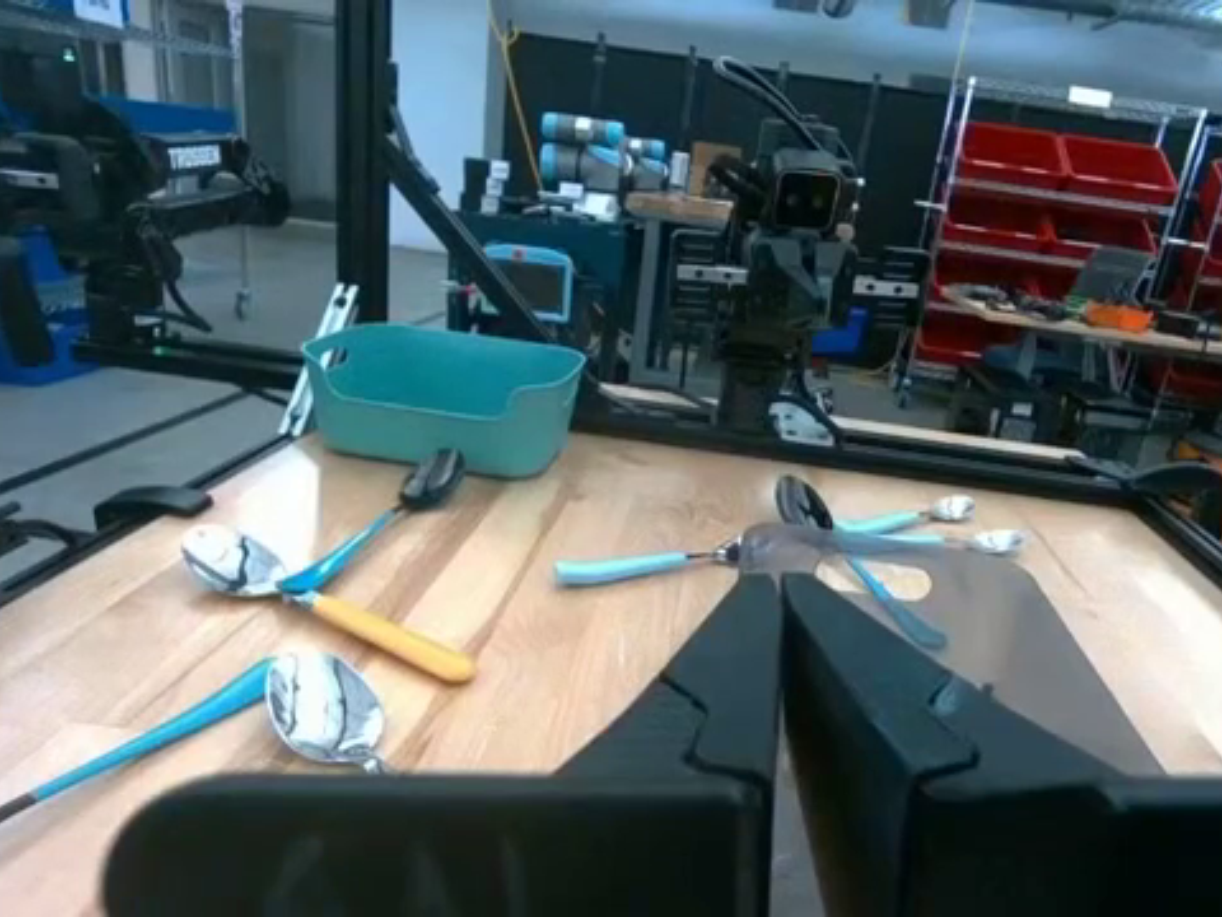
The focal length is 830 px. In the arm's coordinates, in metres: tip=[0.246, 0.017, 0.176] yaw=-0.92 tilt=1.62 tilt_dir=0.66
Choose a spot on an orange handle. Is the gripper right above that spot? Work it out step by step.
Orange handle: pixel (431, 658)
Spot straight below the gripper: below the image
Offset right in the image ≈ -0.116 m
Offset up in the image ≈ 0.248 m
Image right, in the arm's axes = (cos(yaw), sin(yaw)) = (cos(-0.92), sin(-0.92)) = (0.606, -0.796)
Image up, in the arm's axes = (-sin(yaw), cos(yaw)) = (0.796, 0.606)
Move = offset right · image right + offset up · image up = -0.116 · (0.606, -0.796) + 0.248 · (0.796, 0.606) = (0.127, 0.243) m
New position = tip + move = (0.246, 0.017) + (0.127, 0.243) = (0.373, 0.260) m
Distance to move = √(0.127² + 0.243²) = 0.274 m
Lined up (within 0.02 m)? 0.274 ≥ 0.02, so no
